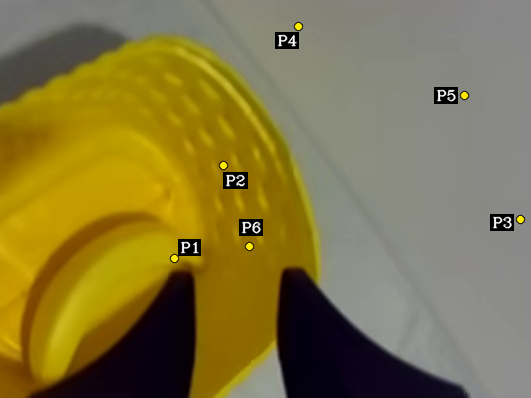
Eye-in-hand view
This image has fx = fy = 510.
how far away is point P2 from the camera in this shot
~34 cm.

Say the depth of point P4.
~42 cm.

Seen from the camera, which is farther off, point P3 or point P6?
Point P3.

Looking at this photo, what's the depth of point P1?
~36 cm.

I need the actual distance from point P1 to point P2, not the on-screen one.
~8 cm.

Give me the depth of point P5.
~39 cm.

